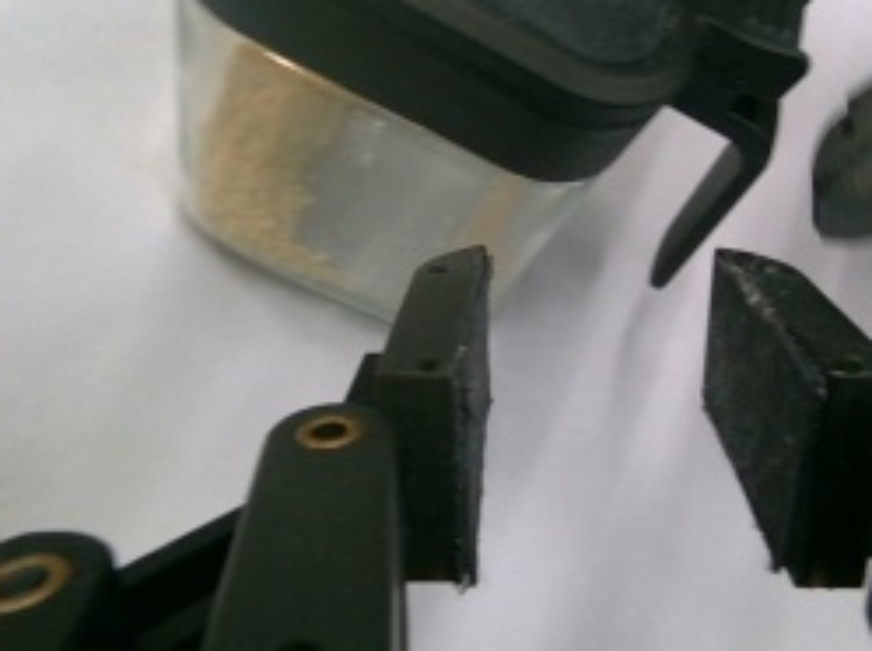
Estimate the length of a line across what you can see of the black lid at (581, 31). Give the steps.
Actual span: about 8.5 cm
Endpoints: (236, 31), (796, 31)
Span in the image = 796 - 236 = 560 px
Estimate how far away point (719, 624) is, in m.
0.169
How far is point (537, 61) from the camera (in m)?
0.097
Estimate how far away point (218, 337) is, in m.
0.154
